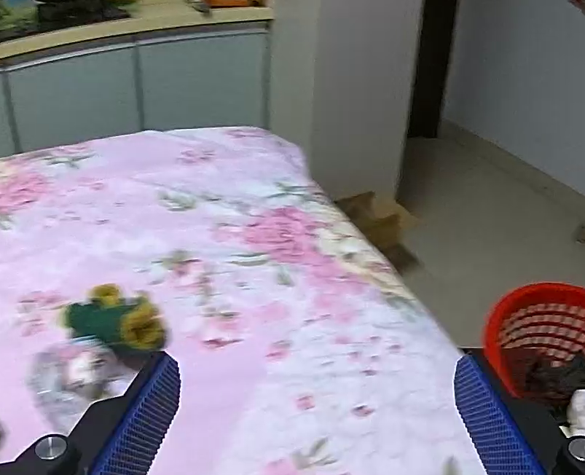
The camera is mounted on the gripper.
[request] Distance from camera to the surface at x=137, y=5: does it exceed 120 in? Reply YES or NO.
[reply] NO
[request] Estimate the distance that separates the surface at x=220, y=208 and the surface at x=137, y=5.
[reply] around 50.7 in
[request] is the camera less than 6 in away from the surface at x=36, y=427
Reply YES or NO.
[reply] NO
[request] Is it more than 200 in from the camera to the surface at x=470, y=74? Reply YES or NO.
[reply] NO
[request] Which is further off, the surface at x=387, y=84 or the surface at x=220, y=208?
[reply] the surface at x=387, y=84
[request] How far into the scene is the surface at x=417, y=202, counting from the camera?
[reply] around 71.9 in
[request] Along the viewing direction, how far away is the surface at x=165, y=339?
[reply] around 10.9 in
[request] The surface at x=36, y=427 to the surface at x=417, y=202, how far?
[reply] around 69.7 in
